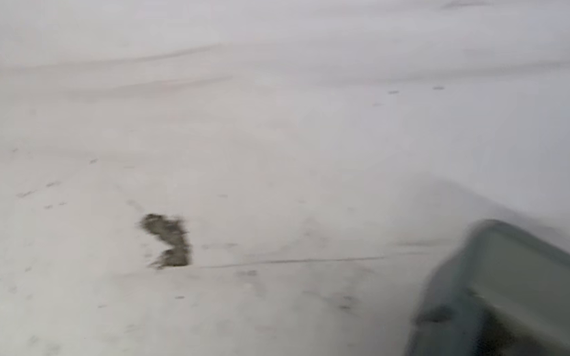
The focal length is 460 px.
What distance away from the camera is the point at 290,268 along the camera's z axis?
22.7 centimetres

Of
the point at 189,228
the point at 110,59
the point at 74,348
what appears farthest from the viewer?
the point at 110,59

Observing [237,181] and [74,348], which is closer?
[74,348]

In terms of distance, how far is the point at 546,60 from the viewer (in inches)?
12.21

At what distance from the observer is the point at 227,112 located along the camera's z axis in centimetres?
26.3

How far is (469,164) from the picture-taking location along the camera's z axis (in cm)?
27.1

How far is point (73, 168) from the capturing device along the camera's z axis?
231 mm

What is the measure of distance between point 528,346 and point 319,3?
20.6 cm

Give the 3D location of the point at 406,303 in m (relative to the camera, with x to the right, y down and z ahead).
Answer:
(0.051, 0.054, 0.230)

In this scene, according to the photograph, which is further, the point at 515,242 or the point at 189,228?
the point at 189,228

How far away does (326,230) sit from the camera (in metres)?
0.240

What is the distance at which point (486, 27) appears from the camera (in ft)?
1.039

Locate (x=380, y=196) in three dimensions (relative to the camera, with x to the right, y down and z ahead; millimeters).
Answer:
(44, 9, 254)

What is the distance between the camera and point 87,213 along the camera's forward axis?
22.1 cm

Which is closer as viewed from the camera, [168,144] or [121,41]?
[168,144]

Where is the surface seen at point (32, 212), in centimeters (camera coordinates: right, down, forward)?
(-13.1, 1.6, 21.5)

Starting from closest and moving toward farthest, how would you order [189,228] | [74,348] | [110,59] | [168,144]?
[74,348] < [189,228] < [168,144] < [110,59]

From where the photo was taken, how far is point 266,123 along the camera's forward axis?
0.263m

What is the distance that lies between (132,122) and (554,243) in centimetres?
21.4

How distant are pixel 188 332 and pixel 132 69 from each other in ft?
0.489

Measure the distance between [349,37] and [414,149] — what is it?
7.6 cm

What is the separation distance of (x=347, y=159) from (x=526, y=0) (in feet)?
0.505

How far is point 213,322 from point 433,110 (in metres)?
0.161
